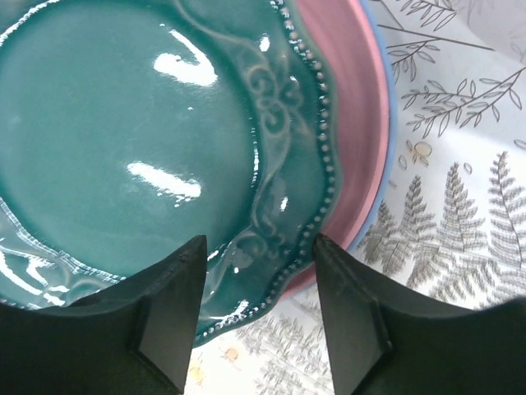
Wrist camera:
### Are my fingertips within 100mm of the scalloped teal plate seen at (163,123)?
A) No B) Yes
B

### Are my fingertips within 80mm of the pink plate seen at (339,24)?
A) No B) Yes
A

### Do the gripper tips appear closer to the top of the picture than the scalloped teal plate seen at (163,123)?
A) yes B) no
B

